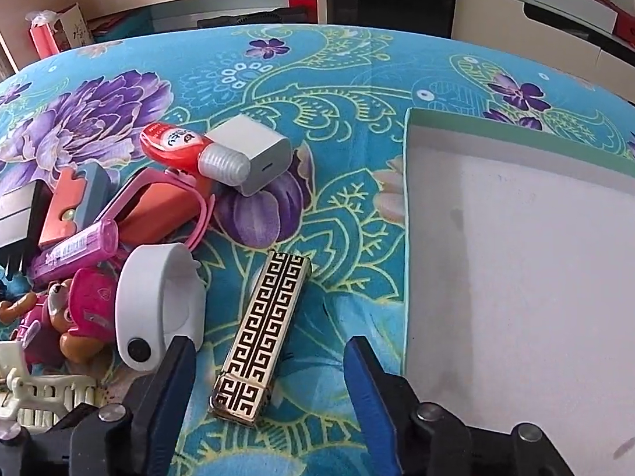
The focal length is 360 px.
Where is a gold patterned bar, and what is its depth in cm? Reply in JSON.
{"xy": [240, 395], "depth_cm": 12.9}
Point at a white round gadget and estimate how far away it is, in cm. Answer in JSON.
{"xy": [159, 293], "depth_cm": 12.5}
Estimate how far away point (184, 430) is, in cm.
13.5
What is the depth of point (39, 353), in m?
0.14
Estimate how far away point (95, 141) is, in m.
0.26
